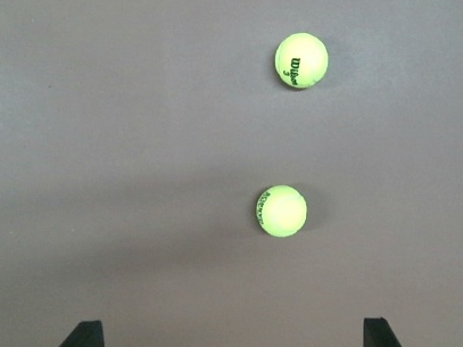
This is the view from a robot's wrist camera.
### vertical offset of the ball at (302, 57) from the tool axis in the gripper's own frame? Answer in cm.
14.8 centimetres up.

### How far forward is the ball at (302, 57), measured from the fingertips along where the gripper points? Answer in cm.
39.0 centimetres.

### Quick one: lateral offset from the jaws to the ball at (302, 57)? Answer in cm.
6.2 centimetres to the right.

